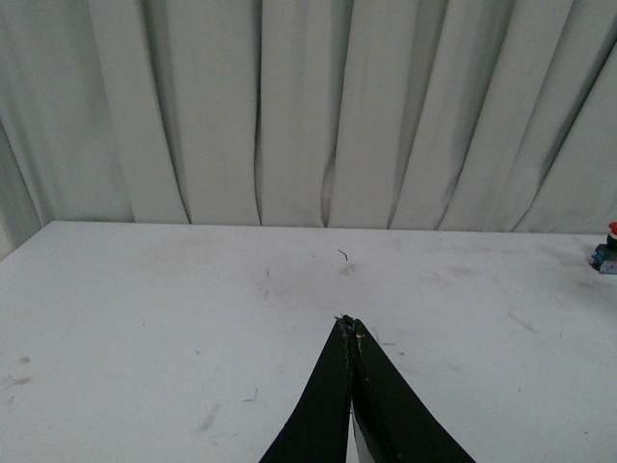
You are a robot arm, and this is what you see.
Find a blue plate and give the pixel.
I don't see a blue plate.

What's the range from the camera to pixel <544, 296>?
Around 0.541 m.

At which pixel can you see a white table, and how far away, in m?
<146, 319>, 0.470 m

